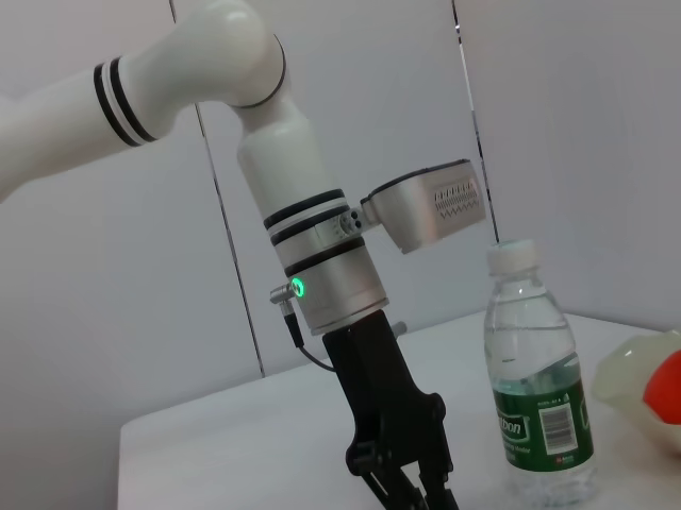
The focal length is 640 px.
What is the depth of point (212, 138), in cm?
85.6
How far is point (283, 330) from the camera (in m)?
0.92
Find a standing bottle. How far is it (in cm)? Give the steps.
Position in the image: (532, 372)
Opposite edges: (491, 383), (579, 365)
Size in the image = √((579 − 491)² + (383 − 365)²) = 90 px
Real size ≈ 5.8 cm
Distance from the camera = focal length × real size ÷ size in the image = 640 × 5.8 ÷ 90 = 41.2 cm
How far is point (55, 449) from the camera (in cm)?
83.2
